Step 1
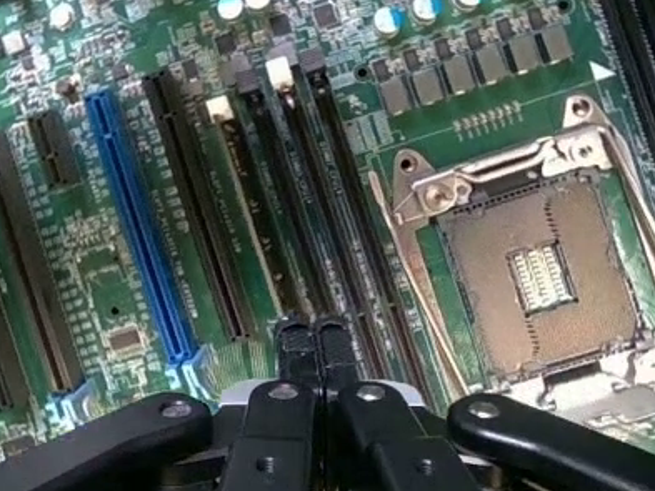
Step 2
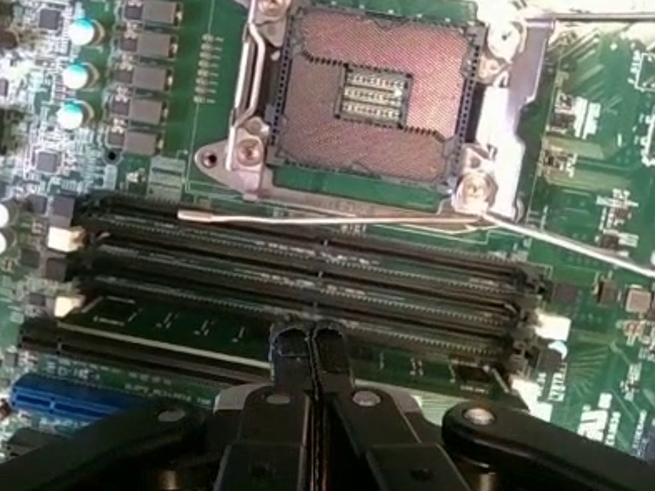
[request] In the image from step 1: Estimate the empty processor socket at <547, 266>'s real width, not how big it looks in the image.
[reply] 4.8 centimetres
